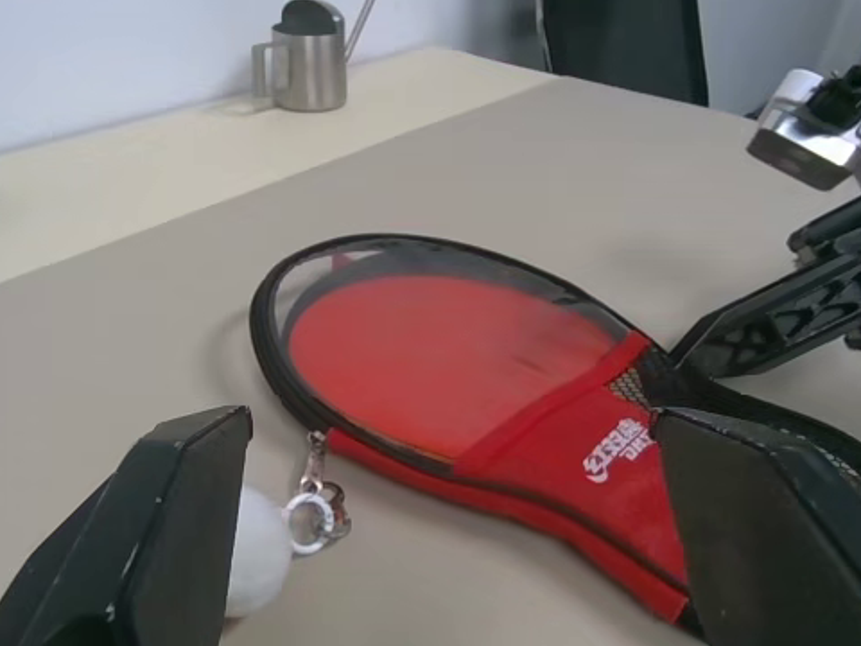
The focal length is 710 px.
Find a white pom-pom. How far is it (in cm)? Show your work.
Location: (262, 549)
Edge pixels: (255, 609), (269, 500)
Size in pixels = √((269 - 255)² + (609 - 500)²) = 110 px
Real size ≈ 3.3 cm
Distance from the camera = focal length × real size / size in pixels = 710 × 3.3 / 110 = 21.3 cm
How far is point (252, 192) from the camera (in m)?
0.495
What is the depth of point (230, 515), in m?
0.094
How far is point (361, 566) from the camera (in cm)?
23.4
